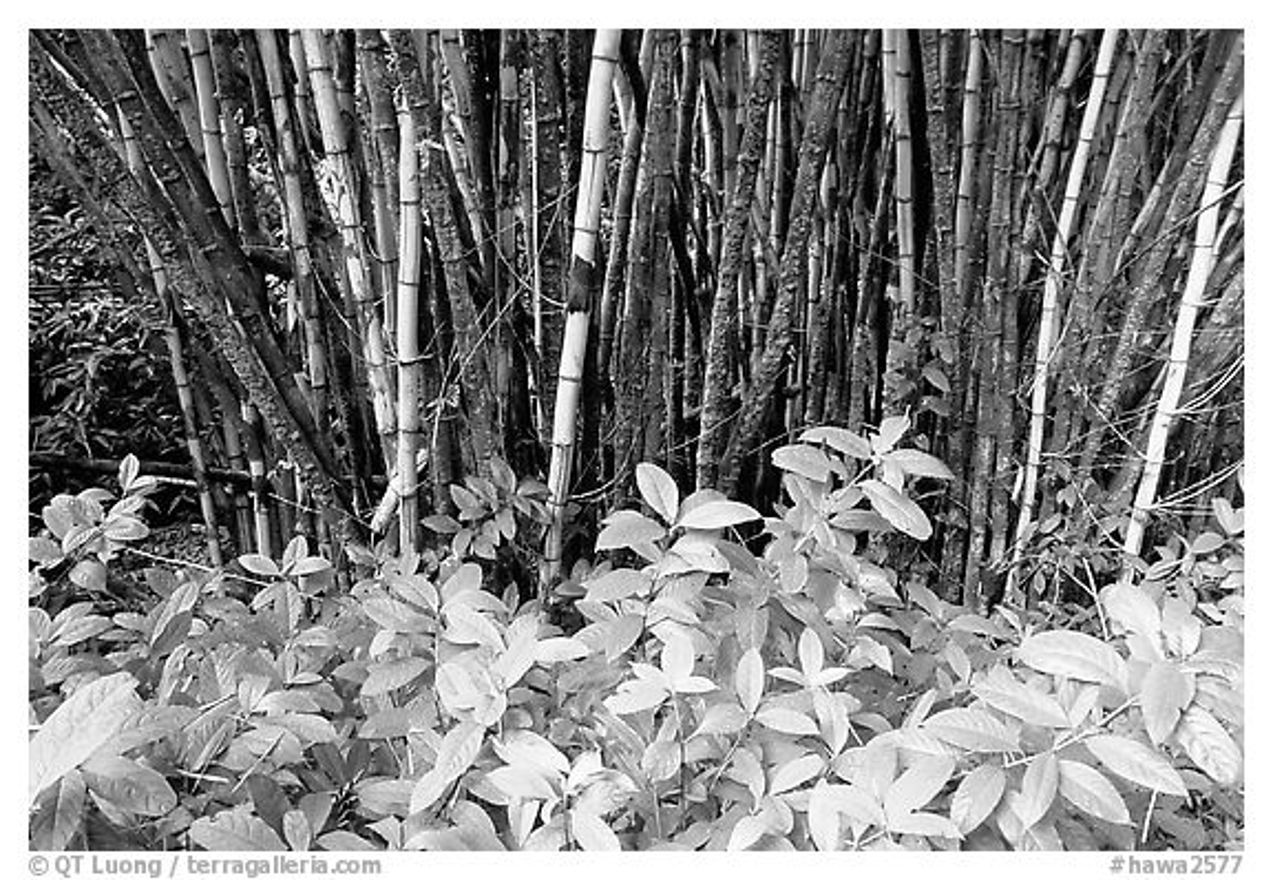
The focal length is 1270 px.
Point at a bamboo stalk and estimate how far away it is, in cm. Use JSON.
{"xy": [1055, 295], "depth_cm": 407.1}
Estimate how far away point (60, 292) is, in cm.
558.3
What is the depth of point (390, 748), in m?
2.922
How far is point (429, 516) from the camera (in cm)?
378.6
